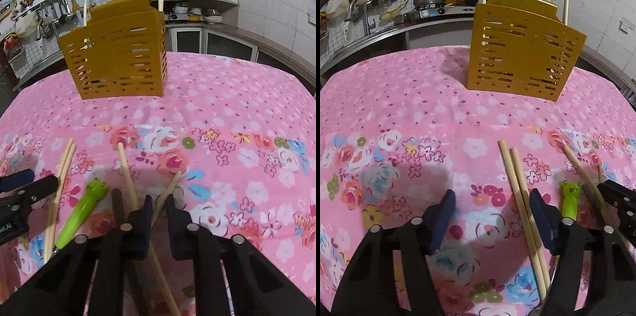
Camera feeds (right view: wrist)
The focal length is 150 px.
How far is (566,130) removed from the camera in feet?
0.59

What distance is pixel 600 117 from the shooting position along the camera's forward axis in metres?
0.21

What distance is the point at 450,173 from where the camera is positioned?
0.14 m

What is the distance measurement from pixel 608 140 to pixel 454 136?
0.25m

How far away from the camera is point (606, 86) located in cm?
32.4

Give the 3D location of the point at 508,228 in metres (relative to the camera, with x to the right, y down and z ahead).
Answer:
(0.025, 0.060, 0.116)

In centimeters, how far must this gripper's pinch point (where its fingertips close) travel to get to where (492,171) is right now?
2.3

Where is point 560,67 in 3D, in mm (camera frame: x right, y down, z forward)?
(114, -131, 163)

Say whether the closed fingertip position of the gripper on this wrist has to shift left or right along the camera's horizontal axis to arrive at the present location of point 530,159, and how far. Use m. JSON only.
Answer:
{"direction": "right", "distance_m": 0.044}

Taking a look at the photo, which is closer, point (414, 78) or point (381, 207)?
point (381, 207)

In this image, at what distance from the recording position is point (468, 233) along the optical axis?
11.2 cm

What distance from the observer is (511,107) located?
19.0 centimetres

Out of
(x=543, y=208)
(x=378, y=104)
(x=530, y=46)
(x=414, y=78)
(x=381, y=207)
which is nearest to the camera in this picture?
(x=543, y=208)

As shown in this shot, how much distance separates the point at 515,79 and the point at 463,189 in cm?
16.5

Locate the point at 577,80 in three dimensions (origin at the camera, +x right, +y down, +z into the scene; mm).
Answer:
(250, -199, 285)

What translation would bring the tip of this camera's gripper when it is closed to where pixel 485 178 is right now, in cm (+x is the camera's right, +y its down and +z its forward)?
(-0.5, -1.3, 0.7)

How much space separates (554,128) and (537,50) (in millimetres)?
110

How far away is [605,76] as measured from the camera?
616mm

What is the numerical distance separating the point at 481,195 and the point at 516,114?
114mm

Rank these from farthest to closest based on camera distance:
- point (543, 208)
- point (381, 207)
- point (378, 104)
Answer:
point (378, 104)
point (381, 207)
point (543, 208)

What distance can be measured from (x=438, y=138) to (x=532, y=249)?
140mm

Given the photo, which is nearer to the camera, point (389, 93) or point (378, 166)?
point (378, 166)

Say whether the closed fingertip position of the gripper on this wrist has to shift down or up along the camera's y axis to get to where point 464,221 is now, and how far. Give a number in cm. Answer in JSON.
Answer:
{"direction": "down", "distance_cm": 2.1}

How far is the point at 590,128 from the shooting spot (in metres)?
0.19

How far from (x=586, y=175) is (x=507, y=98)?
0.496ft

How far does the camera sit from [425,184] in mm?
130

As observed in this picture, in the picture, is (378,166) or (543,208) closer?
(543,208)
